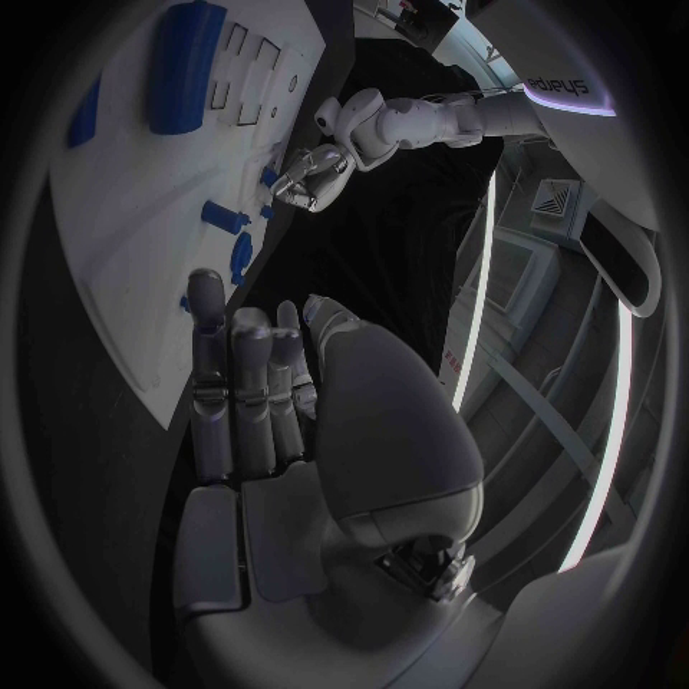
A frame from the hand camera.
When the point at [485, 336] and the point at [261, 237] are compared by distance to the camera, the closer is the point at [261, 237].
The scene depth at the point at [383, 253] is 39.1 in.
The straight-line distance between the point at [383, 253] and the point at [475, 158] is 46.6 in.
Between the point at [261, 237] and the point at [485, 336], the distance is 102.6 in.
By my estimate, the point at [471, 392] is 83.4 in from the camera.
The distance between the lens and the point at [475, 158] is 41.4 in.
